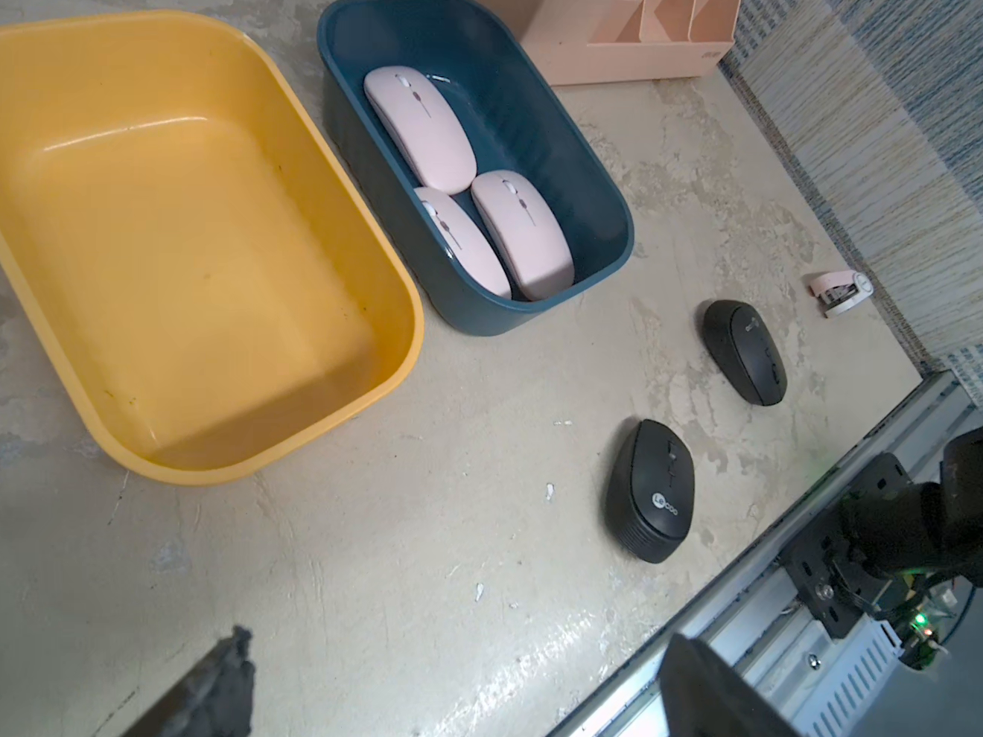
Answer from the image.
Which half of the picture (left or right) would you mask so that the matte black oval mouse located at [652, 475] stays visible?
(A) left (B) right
A
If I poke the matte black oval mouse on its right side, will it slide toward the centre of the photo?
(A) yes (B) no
A
